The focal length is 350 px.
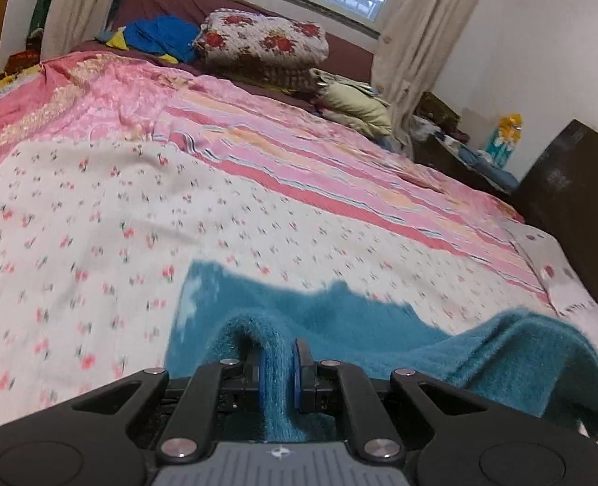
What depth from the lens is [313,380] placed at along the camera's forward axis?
101 millimetres

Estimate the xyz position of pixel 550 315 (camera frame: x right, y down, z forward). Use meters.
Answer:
(0.699, 0.185, 0.756)

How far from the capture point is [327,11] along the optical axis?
69.42 inches

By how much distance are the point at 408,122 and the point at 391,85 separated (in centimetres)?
25.5

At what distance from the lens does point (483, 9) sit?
1.70 metres

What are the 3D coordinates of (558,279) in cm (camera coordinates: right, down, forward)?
(82.5, 10.0, 86.5)

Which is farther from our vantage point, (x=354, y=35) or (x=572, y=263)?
(x=354, y=35)

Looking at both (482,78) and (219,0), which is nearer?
(219,0)

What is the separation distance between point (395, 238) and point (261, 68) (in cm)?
117.8

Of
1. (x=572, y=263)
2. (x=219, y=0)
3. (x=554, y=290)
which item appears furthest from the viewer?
(x=219, y=0)

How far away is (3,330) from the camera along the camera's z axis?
196 millimetres

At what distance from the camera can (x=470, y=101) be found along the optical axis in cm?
204.9

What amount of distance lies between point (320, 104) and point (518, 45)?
4.661 feet

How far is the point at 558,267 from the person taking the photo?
2.980 ft

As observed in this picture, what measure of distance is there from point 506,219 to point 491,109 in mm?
1150

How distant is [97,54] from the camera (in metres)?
0.81

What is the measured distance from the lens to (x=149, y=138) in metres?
0.52

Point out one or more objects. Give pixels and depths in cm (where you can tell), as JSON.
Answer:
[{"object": "cloth", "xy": [555, 351], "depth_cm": 13.6}, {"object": "dark headboard", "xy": [587, 203]}, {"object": "fuzzy teal garment", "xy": [342, 314], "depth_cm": 37.6}, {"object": "floral bedsheet", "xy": [68, 231], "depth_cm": 29.8}]
